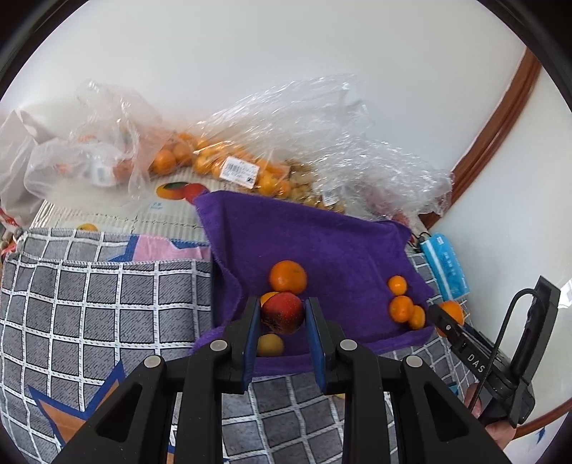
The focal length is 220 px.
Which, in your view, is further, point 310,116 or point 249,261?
point 310,116

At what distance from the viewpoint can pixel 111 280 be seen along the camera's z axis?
17.7 cm

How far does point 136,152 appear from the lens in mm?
151

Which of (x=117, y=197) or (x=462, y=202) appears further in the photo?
(x=462, y=202)

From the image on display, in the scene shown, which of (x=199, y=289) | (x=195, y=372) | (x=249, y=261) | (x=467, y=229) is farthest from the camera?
(x=467, y=229)

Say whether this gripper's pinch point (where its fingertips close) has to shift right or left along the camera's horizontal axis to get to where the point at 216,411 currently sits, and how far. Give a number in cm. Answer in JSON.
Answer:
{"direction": "left", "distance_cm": 1.9}

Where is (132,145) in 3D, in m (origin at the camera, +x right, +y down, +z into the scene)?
(-0.136, -0.094, 0.150)

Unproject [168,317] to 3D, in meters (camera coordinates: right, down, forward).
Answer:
(-0.107, 0.066, 0.182)

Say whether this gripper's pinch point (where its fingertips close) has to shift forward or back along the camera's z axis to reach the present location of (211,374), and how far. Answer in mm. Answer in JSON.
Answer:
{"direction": "back", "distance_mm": 69}

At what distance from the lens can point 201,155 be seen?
1.018 feet

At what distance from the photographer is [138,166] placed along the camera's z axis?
0.17 meters

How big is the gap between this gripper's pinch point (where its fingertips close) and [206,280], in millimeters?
123

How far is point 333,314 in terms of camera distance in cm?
25.8

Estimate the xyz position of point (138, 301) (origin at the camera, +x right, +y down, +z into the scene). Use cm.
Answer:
(-14.1, 5.3, 17.9)

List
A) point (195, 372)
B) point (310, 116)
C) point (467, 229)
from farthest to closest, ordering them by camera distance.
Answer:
1. point (467, 229)
2. point (310, 116)
3. point (195, 372)

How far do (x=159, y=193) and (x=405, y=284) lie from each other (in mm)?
393

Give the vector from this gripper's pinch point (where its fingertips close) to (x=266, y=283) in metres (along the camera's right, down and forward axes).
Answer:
(-0.017, 0.006, 0.119)

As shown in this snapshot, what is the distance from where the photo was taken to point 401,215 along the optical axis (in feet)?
1.50

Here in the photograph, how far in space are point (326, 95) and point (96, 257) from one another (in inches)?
14.31

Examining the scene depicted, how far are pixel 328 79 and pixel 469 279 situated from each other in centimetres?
67.0

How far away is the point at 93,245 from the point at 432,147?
72.9 cm

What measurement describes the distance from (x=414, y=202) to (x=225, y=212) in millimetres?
338

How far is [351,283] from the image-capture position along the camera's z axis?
0.30 meters

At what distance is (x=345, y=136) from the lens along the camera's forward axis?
13.30 inches

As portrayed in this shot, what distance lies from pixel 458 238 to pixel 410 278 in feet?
1.38

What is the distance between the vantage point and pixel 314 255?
0.30 meters

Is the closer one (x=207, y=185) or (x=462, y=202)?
(x=207, y=185)
